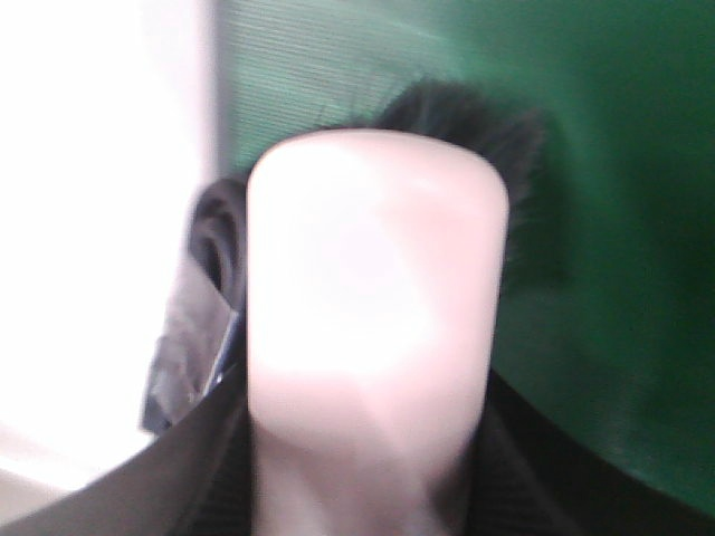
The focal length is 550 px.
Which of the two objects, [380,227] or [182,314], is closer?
[380,227]

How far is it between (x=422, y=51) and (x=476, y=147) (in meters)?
0.032

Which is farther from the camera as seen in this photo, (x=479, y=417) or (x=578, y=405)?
(x=578, y=405)

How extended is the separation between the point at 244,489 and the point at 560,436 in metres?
0.057

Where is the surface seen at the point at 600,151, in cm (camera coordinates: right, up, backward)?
(5.5, 2.2, -12.6)

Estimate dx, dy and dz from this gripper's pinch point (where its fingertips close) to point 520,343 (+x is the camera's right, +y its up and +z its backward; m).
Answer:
(0.050, 0.001, -0.047)

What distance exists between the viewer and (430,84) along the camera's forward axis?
128 millimetres

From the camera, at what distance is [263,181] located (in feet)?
0.323

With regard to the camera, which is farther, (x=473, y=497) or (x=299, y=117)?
(x=299, y=117)

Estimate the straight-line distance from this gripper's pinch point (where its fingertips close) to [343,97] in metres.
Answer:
0.067

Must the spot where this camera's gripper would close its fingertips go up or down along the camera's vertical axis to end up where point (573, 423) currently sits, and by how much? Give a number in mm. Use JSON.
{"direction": "down", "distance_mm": 22}

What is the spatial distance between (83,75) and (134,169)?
0.027 m

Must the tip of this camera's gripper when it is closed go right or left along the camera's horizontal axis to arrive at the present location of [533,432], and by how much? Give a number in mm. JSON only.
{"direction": "right", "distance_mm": 28}

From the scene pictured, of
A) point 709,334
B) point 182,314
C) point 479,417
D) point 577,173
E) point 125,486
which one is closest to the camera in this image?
point 125,486

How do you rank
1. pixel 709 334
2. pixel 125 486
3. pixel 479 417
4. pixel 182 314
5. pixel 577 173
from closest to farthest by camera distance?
1. pixel 125 486
2. pixel 479 417
3. pixel 577 173
4. pixel 709 334
5. pixel 182 314

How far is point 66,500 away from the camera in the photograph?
69 mm

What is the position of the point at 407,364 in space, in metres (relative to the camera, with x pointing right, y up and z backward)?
(0.009, -0.020, -0.094)

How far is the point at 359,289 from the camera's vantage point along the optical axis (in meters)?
0.093

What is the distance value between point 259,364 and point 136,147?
0.085m

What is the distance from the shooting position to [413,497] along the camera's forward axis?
0.317ft

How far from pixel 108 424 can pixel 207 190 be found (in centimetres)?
10.7

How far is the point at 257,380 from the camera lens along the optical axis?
10.2cm

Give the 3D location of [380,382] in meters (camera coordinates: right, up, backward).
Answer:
(0.004, -0.023, -0.094)

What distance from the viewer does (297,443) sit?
0.095 metres

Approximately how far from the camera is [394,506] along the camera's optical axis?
96mm

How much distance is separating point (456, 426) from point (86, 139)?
0.130m

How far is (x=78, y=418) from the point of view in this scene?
200 mm
